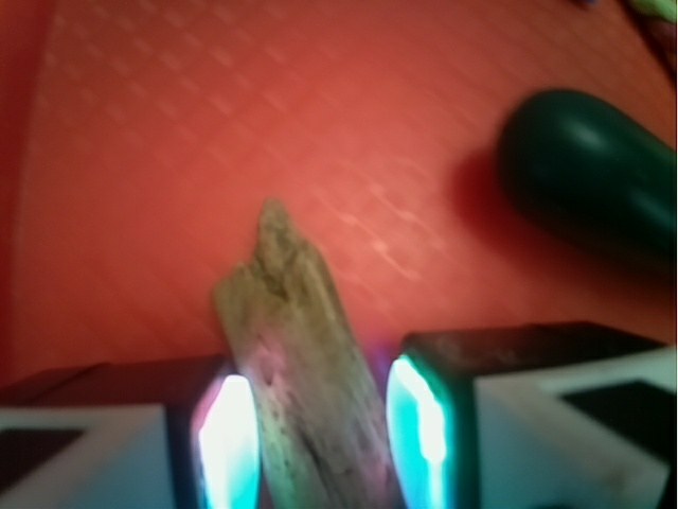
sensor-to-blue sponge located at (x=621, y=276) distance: No blue sponge visible.
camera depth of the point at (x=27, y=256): 7.5 cm.
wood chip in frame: Yes.
